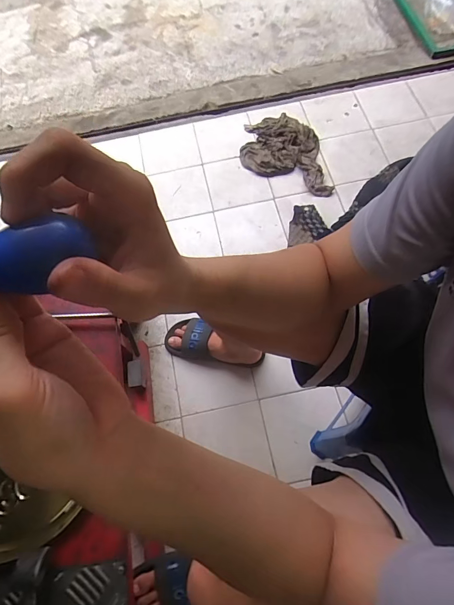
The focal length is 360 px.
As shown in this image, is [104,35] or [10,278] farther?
[104,35]

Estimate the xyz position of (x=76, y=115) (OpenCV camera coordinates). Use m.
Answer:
(-0.567, -0.704, 1.373)

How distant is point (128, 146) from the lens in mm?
1228

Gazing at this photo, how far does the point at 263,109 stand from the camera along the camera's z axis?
122.7 cm

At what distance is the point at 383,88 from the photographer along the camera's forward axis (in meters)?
1.199

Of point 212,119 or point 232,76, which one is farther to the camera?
point 232,76

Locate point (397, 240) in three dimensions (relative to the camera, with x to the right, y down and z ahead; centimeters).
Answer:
(15.0, -5.4, 32.1)

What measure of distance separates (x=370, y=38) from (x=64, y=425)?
5.458 feet

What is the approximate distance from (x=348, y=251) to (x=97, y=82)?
1.457 metres

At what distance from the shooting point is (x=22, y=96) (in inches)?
54.52

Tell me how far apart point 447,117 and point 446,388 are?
1.139 m

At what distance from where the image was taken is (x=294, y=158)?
3.679ft

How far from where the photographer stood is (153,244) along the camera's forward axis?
0.634 feet

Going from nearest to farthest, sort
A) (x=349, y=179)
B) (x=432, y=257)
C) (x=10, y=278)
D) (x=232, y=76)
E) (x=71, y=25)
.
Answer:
(x=10, y=278)
(x=432, y=257)
(x=349, y=179)
(x=232, y=76)
(x=71, y=25)

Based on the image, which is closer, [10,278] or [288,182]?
[10,278]

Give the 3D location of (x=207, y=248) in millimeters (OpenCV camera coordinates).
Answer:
(-58, -160, 1088)

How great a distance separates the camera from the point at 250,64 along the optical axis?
1380 mm

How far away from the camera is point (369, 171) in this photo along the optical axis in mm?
1103

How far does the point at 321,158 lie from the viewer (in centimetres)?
113.5

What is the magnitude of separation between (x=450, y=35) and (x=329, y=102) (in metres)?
0.567

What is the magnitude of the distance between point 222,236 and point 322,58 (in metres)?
0.829

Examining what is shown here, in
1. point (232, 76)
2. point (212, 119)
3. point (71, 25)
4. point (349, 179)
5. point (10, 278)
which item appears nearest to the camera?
point (10, 278)

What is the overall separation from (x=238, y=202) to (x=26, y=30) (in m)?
1.300
